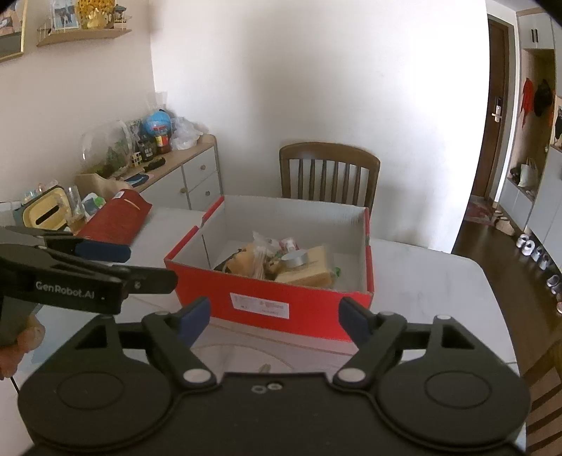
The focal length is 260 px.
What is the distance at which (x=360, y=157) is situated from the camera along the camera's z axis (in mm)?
1017

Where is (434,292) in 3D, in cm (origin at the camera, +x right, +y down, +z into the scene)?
(28.2, 9.4, 39.9)

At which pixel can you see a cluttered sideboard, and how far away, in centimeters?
(169, 175), 91.4 centimeters

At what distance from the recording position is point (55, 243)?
15.2 centimetres

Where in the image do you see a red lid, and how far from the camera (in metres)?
[115, 217], 0.568 metres

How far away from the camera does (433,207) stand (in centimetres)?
109.9

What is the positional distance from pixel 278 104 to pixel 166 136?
0.546 meters

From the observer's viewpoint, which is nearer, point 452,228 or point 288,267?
point 288,267

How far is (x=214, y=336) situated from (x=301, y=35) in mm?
1111

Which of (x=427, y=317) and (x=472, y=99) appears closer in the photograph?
(x=427, y=317)

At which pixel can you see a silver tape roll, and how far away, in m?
[297, 259], 0.370 m

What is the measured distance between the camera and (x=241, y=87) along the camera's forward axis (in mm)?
1032

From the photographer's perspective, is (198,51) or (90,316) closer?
(90,316)

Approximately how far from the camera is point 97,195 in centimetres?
69.6

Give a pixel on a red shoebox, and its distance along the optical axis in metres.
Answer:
[266,288], 0.305 metres

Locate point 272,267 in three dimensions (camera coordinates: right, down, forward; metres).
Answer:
(-0.005, 0.041, 0.379)

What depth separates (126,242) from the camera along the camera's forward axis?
0.550 metres

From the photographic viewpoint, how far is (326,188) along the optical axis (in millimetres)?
1194

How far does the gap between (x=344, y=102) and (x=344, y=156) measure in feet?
0.787

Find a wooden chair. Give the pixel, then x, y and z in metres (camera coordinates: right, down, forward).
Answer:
(331, 152), at (0.238, -0.377, 1.076)

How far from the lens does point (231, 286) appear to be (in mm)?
320

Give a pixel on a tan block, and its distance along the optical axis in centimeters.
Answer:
[313, 273], 34.4 centimeters

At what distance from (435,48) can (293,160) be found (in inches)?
32.89
